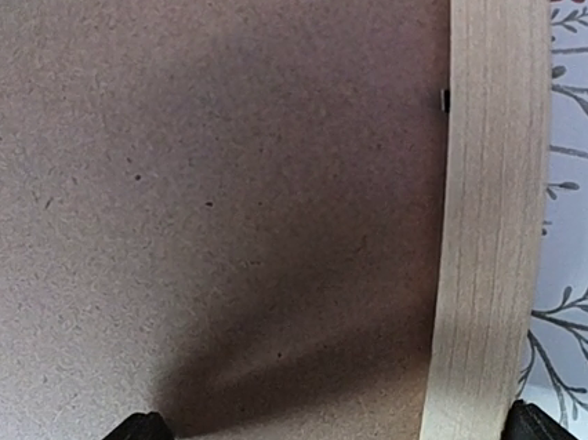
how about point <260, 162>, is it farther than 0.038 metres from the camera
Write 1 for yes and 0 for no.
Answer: 1
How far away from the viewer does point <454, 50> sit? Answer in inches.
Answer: 3.5 inches
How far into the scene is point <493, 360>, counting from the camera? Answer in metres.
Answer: 0.090 metres
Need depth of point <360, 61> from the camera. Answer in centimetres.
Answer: 9.1 centimetres
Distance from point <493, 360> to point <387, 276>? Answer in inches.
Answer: 1.2 inches
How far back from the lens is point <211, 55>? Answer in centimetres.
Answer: 8.9 centimetres
